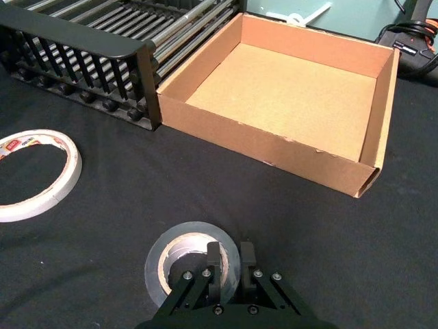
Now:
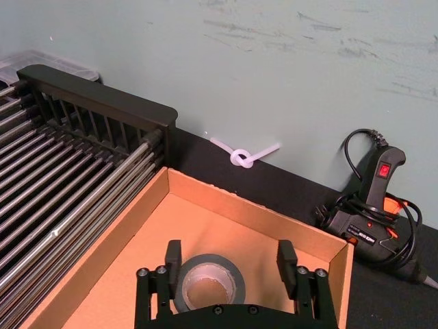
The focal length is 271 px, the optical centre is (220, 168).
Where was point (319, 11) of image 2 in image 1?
out of view
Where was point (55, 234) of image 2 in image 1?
[186, 19]
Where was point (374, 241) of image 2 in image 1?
[416, 52]
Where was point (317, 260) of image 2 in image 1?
[366, 78]
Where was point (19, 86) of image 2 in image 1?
out of view
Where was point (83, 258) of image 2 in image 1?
[197, 53]
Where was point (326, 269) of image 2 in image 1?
[374, 81]
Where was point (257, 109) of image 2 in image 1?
out of view
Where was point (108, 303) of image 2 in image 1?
[212, 94]
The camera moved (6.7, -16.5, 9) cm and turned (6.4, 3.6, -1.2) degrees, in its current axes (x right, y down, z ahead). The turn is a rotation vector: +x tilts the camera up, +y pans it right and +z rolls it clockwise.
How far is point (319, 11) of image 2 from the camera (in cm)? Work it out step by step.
Match in image 1: out of view, so can't triangulate
Depth by eye ≈ 22.9 cm
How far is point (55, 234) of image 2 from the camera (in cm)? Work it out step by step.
Match in image 1: (186, 19)
Lens distortion: small
Corrected for the turn = (186, 19) rotated by (-6.4, -3.6, 1.2) degrees = (173, 54)
Shift in y = 54 - 234 = -180 px
Pixels from centre = 54 - 168 = -114 px
Depth = (focal length * move down - pixels from centre * move ahead) / shift = (271 * (-16.5) - (-114) * 9) / (-180) = (-4471.5 - (-1026)) / (-180) = -3445.5 / (-180) = 19.1 cm
